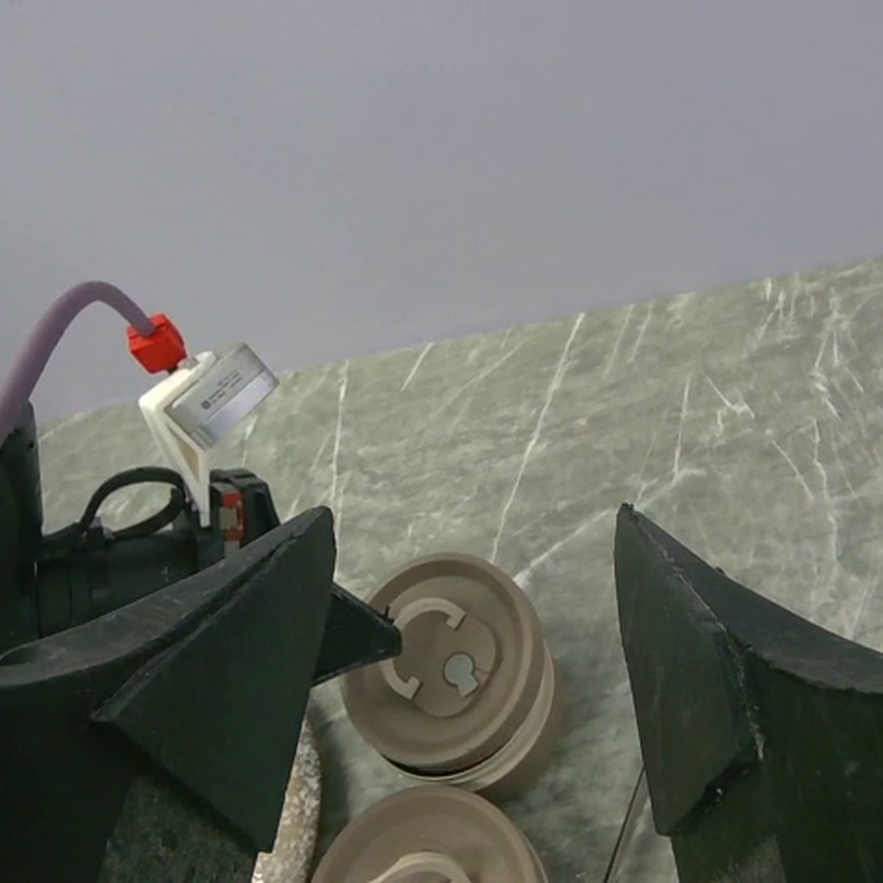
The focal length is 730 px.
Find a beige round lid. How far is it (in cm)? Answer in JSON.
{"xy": [438, 707], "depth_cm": 38.2}
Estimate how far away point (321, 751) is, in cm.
46.7
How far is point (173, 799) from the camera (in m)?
0.078
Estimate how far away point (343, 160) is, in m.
0.579
